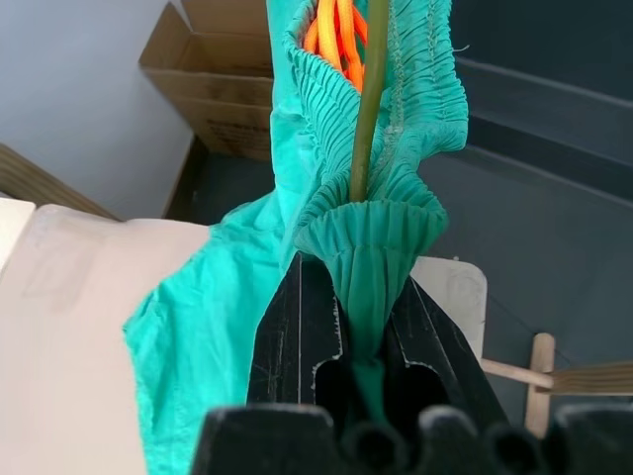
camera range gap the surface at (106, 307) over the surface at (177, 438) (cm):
6
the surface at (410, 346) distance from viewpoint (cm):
6
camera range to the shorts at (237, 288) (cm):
30
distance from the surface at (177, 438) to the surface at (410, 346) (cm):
26
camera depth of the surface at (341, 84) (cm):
11
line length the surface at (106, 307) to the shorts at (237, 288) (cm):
12
